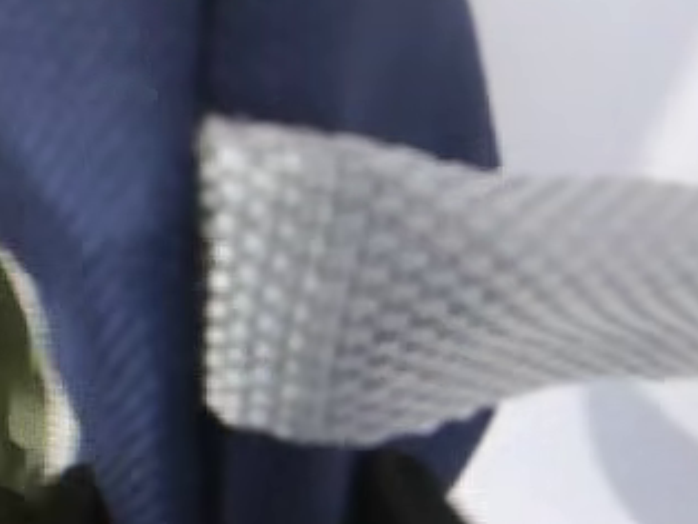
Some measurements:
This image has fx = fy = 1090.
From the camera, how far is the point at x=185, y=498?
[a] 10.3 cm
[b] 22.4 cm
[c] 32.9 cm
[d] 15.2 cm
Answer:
a
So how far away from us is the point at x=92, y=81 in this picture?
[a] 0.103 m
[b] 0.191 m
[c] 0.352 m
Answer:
a
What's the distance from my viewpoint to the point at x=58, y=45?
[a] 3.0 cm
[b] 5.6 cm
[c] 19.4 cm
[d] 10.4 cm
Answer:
d
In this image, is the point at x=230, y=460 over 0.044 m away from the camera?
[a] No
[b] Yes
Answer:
b
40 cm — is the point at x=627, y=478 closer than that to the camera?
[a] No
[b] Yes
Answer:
b
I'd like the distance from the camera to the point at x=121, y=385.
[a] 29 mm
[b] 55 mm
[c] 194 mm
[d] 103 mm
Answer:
d
